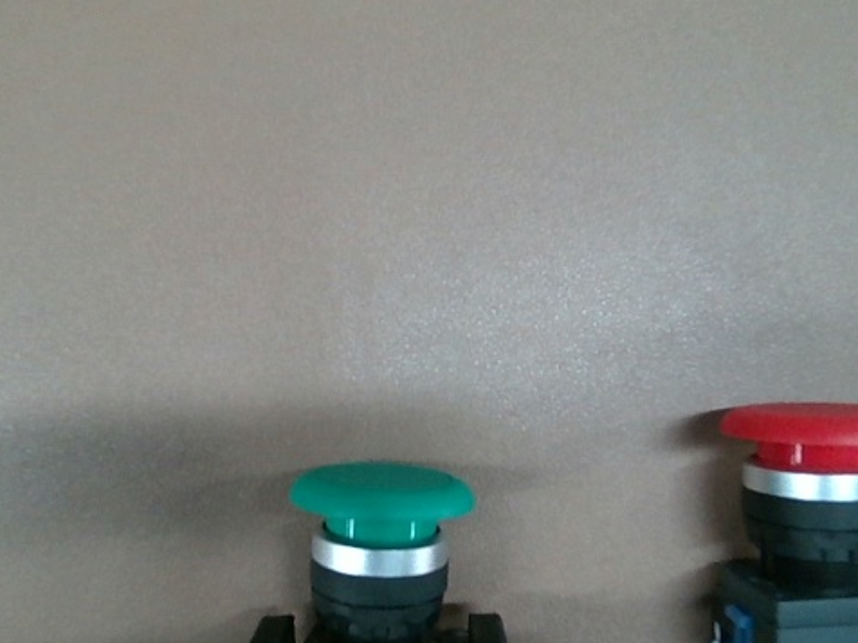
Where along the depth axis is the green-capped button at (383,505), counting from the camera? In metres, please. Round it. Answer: approximately 0.13m
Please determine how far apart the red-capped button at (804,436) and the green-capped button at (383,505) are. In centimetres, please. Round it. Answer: approximately 9cm
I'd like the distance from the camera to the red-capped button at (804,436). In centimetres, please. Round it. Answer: approximately 14cm
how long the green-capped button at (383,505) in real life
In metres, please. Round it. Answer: approximately 0.04m
